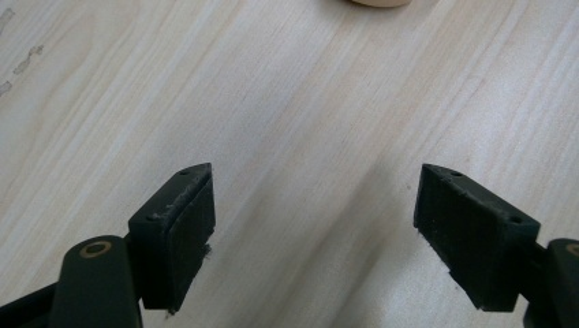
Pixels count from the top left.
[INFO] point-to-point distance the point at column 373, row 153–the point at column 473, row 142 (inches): 1.7
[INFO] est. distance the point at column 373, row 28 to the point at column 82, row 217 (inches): 6.2
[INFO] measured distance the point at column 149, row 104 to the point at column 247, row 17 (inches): 2.4
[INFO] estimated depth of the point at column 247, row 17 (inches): 5.5
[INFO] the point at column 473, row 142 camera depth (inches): 4.9
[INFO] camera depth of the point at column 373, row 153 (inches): 5.0
